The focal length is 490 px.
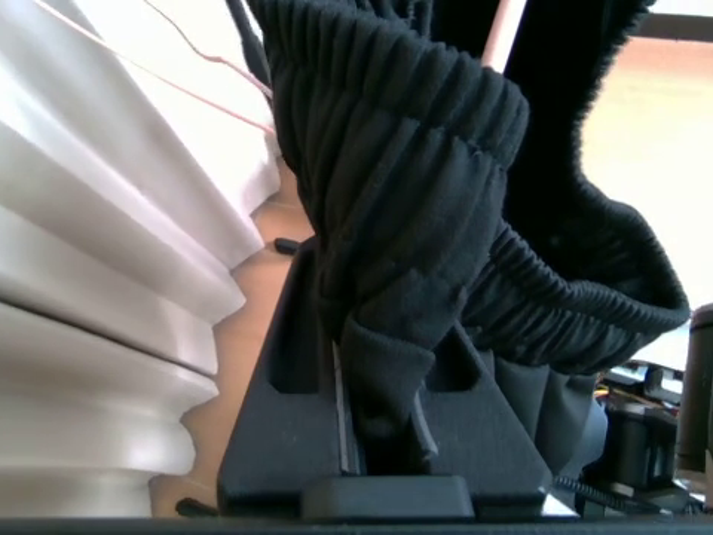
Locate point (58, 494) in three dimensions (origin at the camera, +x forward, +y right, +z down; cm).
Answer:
(79.1, -51.8, 39.6)

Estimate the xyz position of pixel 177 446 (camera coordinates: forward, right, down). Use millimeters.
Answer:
(1141, -438, 439)

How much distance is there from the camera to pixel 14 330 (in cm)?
64.8

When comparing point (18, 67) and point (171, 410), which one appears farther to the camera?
point (171, 410)

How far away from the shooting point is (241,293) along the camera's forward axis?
4.566 feet

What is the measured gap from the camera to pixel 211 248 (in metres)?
1.242

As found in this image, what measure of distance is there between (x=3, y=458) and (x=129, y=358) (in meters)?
0.287

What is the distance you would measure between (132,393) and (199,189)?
0.459 meters

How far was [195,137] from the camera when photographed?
3.217 feet

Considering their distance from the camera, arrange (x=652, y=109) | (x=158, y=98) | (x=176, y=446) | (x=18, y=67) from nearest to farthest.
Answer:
(x=18, y=67) → (x=158, y=98) → (x=176, y=446) → (x=652, y=109)

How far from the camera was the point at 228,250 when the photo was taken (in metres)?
1.312

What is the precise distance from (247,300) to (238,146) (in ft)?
1.502

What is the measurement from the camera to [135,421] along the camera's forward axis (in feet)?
3.272

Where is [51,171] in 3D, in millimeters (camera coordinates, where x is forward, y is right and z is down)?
(681, -456, -143)

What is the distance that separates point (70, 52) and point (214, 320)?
2.706 feet

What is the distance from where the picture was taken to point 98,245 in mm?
823

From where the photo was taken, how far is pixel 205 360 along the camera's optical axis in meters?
1.249

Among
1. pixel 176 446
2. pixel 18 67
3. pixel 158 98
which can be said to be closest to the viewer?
pixel 18 67

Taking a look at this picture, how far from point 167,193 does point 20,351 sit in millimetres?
426

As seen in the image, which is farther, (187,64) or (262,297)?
(262,297)

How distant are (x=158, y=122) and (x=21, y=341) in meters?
0.437

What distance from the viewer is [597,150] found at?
4.790 feet

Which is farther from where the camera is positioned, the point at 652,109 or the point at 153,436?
the point at 652,109
